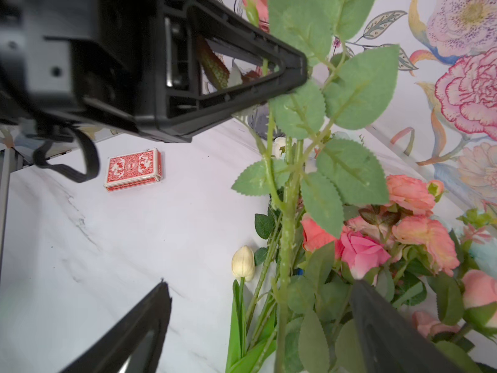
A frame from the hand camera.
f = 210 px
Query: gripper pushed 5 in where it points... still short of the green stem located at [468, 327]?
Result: No.
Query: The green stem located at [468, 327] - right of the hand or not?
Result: Yes.
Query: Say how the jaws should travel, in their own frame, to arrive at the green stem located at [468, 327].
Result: Right: 9.1 in, down: 6.1 in, forward: 3.1 in.
